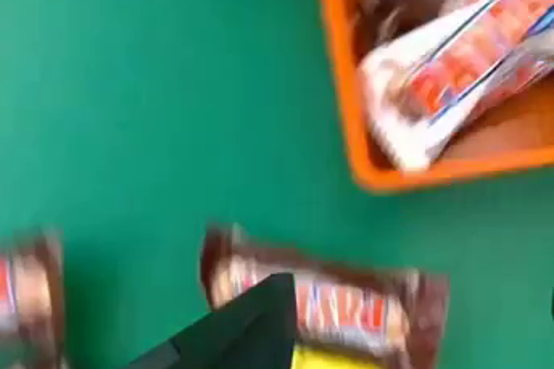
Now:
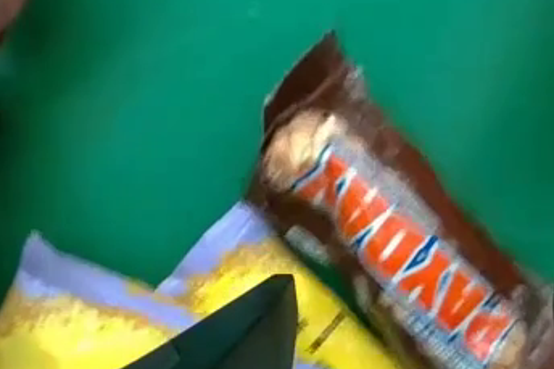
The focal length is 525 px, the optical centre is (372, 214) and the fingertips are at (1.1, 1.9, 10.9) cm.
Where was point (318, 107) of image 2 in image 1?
[225, 257]
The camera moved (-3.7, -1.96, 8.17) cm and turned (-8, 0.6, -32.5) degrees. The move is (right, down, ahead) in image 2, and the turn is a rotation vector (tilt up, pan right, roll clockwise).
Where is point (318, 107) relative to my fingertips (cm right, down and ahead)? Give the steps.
In image 1: (225, 257)
Lens distortion: small
With the camera's turn undone = (225, 257) rotated by (8, -0.6, 32.5) degrees = (238, 99)
Parallax in x = 238 − 318 = -80 px
Pixels from centre = 238 − 372 = -134 px
Depth = (focal length × move right − pixels from centre × move ahead) / parallax = (525 × (-3.7) − (-134) × 8.17) / (-80) = (-1942.5 − (-1094.78)) / (-80) = -847.72 / (-80) = 10.6 cm
Right of the camera = (x − centre x) × depth / focal length = (318 − 372) × 10.6 / 525 = -1.1 cm
Down from the camera = (y − centre y) × depth / focal length = (107 − 214) × 10.6 / 525 = -2.2 cm
Offset = (right, down, depth) − fingertips = (-1.1, -2.2, 10.6) − (1.1, 1.9, 10.9) = (-2.2, -4.1, -0.3) cm
Between the fingers? no
